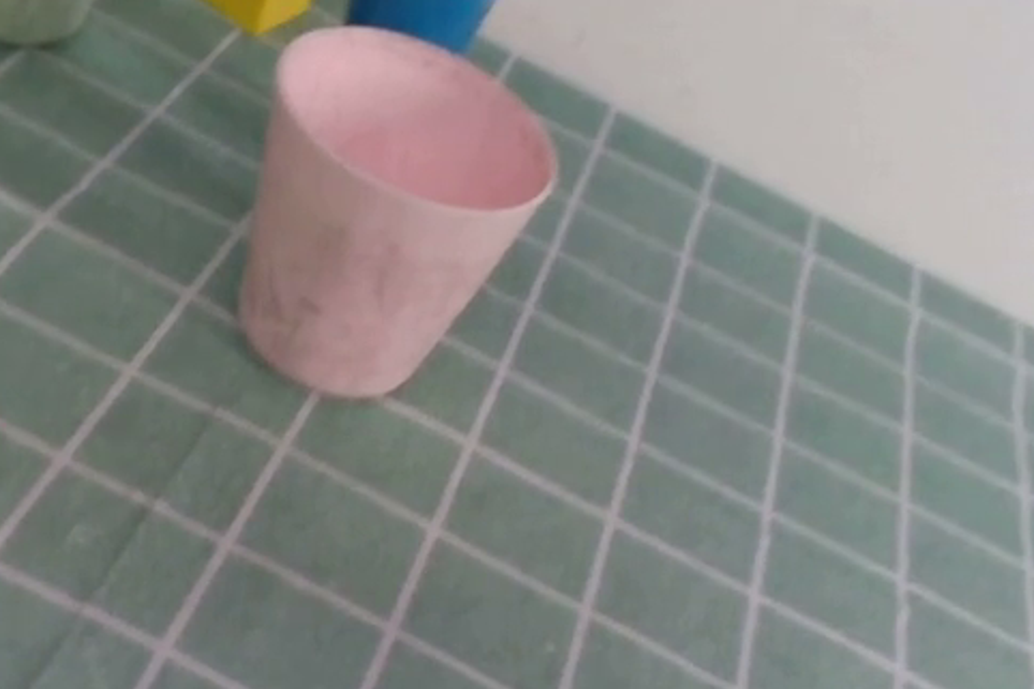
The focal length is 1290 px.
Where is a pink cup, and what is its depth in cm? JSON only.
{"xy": [393, 209], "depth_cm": 32.1}
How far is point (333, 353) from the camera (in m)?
0.371
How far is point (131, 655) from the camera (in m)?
0.310
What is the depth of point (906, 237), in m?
0.572
